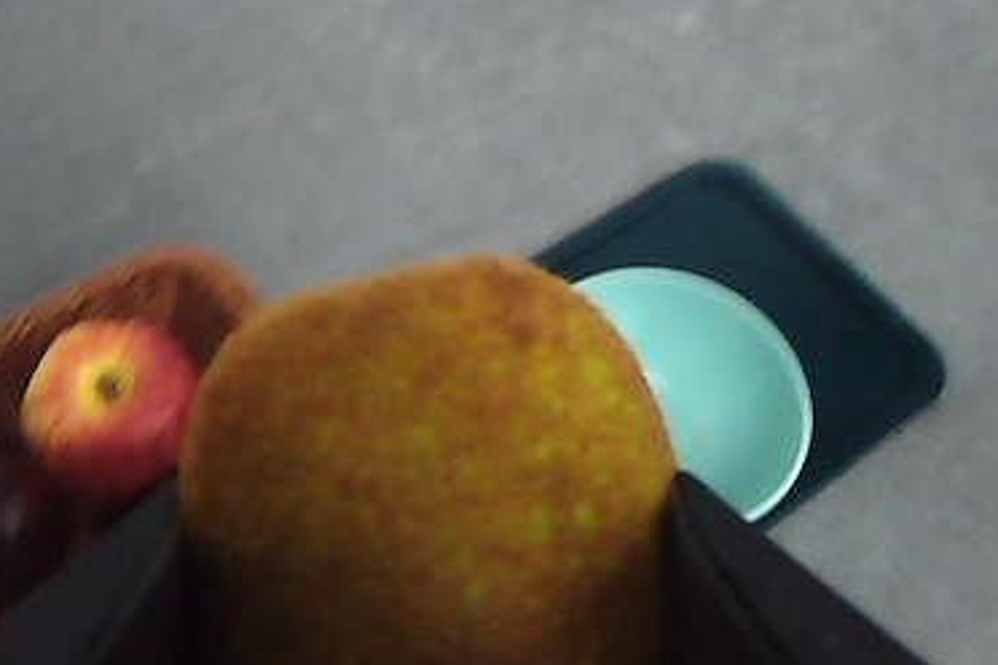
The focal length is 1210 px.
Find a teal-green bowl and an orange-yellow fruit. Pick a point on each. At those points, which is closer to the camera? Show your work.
Teal-green bowl: pixel (725, 376), depth ≈ 53.4 cm
Orange-yellow fruit: pixel (427, 470), depth ≈ 10.0 cm
Comparison: 10.0 < 53.4
Answer: orange-yellow fruit
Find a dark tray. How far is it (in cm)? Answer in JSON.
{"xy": [709, 221], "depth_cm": 61.1}
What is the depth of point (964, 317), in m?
0.59
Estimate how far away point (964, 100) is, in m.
0.67
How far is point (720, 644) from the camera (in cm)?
9.7
